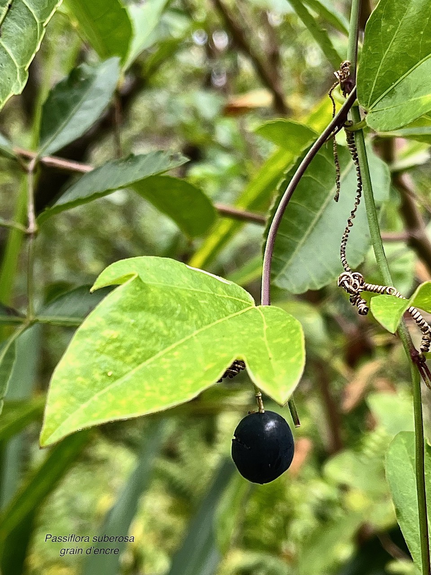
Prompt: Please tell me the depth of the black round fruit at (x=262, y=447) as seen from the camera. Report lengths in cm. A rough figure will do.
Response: 12

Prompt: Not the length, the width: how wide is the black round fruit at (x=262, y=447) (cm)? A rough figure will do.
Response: 1

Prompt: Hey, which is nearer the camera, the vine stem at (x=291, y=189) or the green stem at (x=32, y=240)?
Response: vine stem

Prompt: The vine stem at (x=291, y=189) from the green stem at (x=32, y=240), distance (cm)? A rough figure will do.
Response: 8

